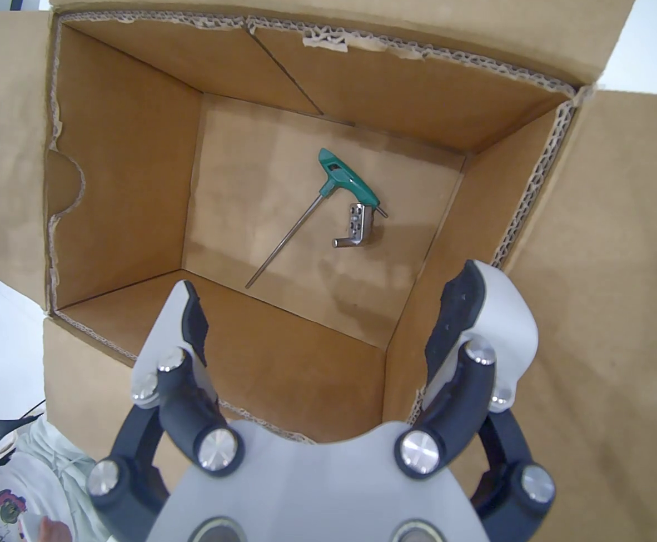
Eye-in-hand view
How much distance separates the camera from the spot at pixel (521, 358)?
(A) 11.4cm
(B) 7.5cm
(B) 7.5cm

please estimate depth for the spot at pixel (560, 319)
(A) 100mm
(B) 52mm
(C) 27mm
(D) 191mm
(A) 100mm

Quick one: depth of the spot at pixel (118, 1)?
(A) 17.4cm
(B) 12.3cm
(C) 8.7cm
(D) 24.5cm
(B) 12.3cm

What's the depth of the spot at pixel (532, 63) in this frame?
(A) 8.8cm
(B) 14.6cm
(A) 8.8cm

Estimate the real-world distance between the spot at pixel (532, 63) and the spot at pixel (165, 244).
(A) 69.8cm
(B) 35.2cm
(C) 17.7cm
(B) 35.2cm

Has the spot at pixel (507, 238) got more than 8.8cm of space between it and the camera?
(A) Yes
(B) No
(A) Yes

